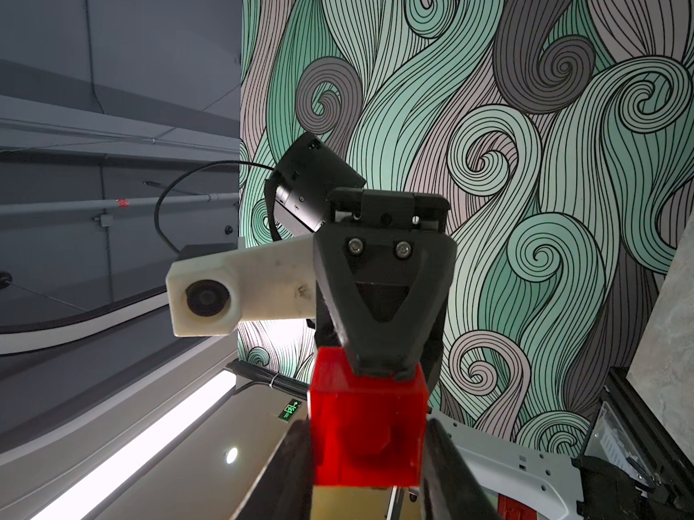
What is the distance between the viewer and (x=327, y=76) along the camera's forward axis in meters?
0.706

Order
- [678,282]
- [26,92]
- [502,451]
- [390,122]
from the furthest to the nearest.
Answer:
1. [26,92]
2. [390,122]
3. [678,282]
4. [502,451]

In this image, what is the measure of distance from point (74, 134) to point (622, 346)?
10.509ft

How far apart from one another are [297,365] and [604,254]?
804 mm

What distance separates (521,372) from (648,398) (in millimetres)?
213

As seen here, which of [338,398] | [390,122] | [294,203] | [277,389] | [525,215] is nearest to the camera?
[338,398]

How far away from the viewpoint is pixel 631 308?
55.9cm

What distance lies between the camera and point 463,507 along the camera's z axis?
0.062 metres

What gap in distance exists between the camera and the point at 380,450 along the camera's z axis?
0.090m

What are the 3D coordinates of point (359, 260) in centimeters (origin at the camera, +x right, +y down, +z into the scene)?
(0.7, 0.0, 15.9)

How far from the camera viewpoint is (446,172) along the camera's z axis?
25.24 inches

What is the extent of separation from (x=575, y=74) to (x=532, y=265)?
1.076 feet

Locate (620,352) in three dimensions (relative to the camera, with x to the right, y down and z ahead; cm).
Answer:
(53.6, 16.8, 58.3)

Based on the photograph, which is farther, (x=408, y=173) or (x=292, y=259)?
(x=408, y=173)

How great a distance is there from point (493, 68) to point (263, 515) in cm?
70.0

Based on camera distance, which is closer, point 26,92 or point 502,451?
point 502,451

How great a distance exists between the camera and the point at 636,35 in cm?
47.8

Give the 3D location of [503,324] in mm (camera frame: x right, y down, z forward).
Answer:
(344, 132, 664)

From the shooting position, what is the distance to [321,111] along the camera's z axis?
730 mm

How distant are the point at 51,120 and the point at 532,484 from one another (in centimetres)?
307.2

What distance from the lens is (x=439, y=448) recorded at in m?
0.078

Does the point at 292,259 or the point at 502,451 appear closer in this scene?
the point at 292,259

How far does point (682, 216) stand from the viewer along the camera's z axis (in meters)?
0.495
